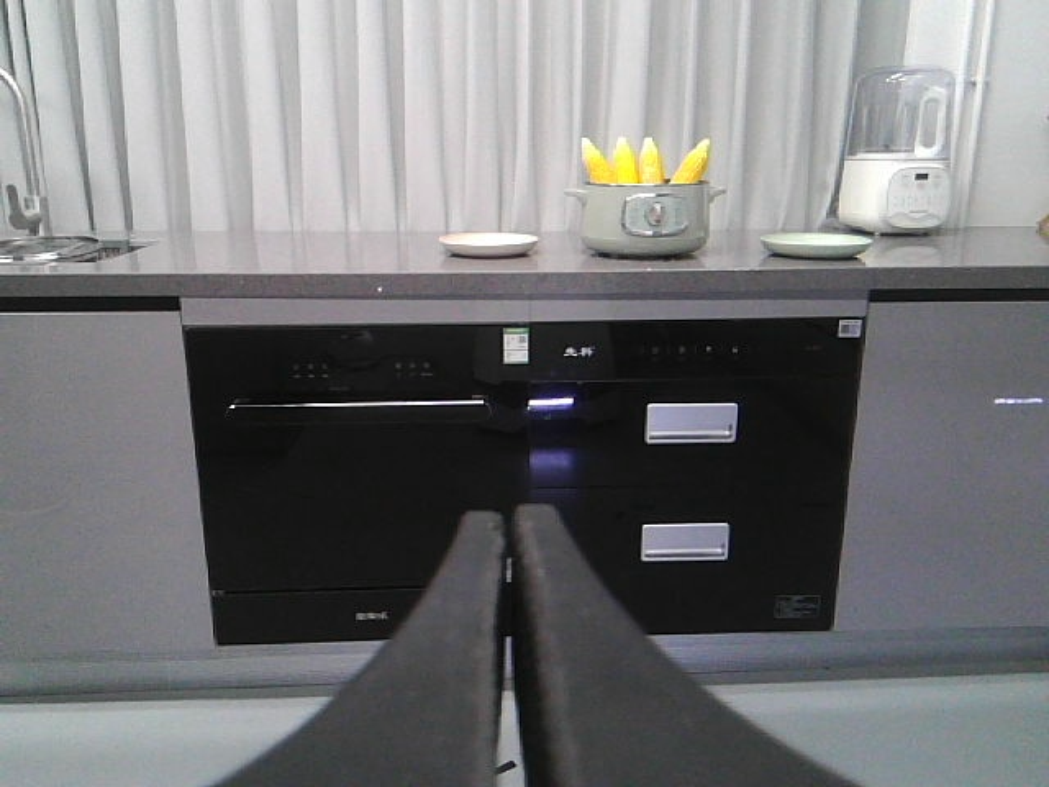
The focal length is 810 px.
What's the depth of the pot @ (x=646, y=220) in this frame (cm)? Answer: 142.7 centimetres.
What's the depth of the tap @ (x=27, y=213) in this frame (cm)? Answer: 177.6 centimetres.
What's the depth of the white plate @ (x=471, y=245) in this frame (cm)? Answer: 148.9 centimetres.
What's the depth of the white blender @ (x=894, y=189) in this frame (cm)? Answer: 175.8 centimetres.
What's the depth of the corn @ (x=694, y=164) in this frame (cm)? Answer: 152.8 centimetres.
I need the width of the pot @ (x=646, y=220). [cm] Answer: I'd estimate 12.6 centimetres.
